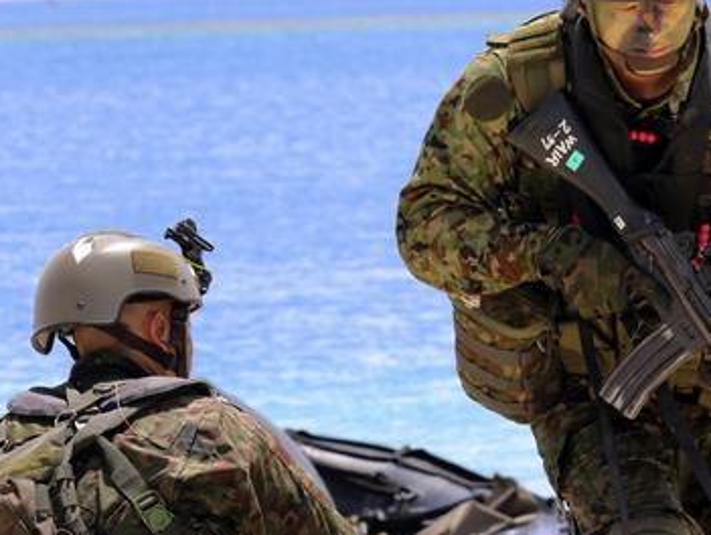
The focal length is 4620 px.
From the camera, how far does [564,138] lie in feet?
34.9

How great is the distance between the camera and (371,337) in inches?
1581

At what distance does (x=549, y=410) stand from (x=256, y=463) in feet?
6.98

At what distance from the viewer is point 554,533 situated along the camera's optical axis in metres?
18.4

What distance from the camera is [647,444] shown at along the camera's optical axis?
429 inches

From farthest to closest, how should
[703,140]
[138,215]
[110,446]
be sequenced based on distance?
1. [138,215]
2. [703,140]
3. [110,446]

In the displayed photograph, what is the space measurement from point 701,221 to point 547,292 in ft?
1.36

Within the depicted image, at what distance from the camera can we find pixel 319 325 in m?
42.6

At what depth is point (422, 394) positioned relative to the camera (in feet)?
113

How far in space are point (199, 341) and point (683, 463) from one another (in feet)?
96.0

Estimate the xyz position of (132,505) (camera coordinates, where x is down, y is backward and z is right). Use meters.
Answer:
(0.46, -9.03, -0.44)

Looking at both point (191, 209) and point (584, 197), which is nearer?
point (584, 197)

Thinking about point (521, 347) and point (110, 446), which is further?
point (521, 347)

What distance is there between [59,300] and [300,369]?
27.4 m

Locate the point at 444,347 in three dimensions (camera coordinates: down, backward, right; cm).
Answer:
(67, -3876, 75)

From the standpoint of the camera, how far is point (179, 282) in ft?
32.4

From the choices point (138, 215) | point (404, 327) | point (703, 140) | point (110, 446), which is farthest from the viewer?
point (138, 215)

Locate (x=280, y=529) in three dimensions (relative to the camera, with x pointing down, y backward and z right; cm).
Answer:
(53, -930, -15)

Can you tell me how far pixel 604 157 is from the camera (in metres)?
10.8

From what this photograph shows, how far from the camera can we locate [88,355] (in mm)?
9765

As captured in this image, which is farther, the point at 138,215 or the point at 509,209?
the point at 138,215

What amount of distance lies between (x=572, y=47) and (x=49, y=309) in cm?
174

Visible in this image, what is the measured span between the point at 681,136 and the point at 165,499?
2.17 m
